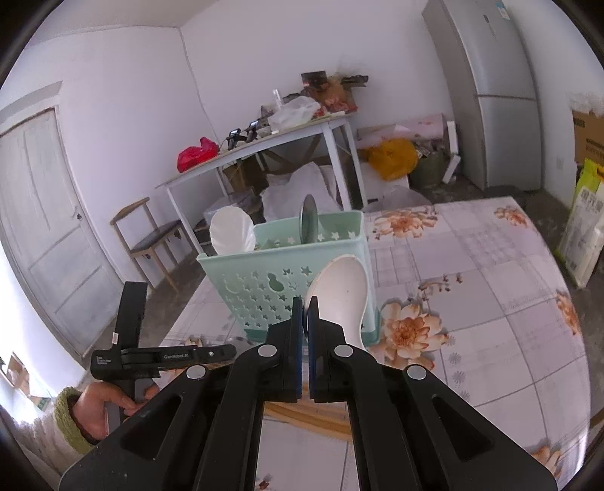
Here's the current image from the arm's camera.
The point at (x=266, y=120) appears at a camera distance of 49.0 in.
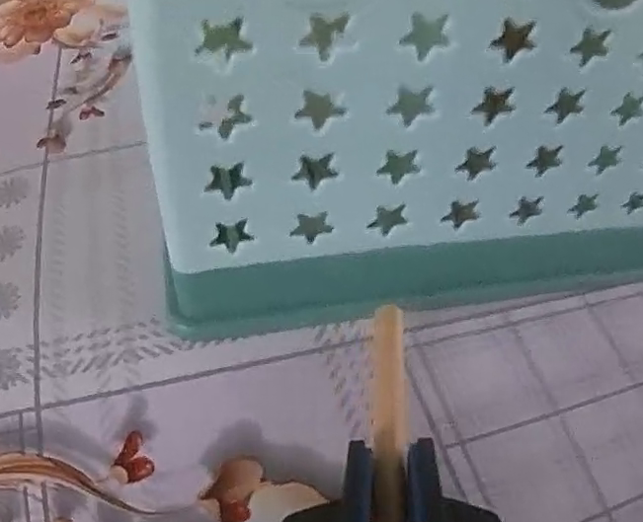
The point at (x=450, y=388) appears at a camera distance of 6.0 in.
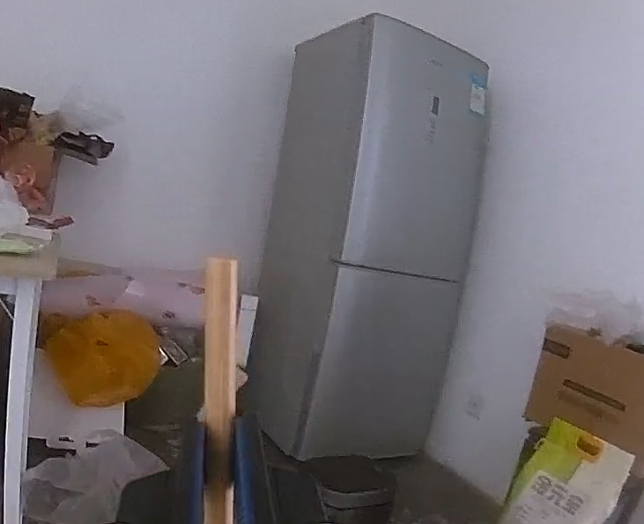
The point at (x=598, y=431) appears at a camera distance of 48.9 in.
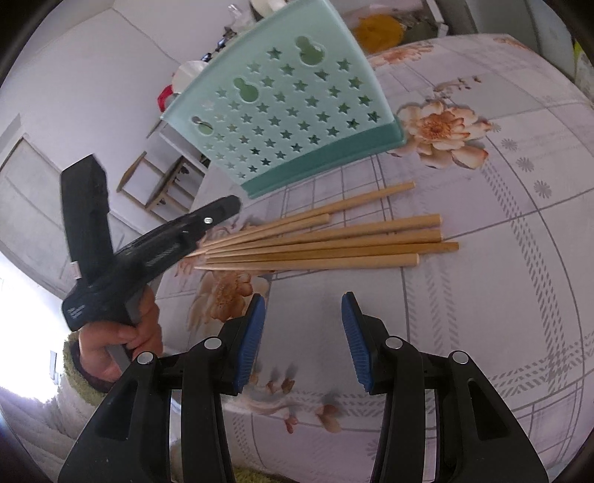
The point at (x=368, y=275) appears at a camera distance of 5.2 in.
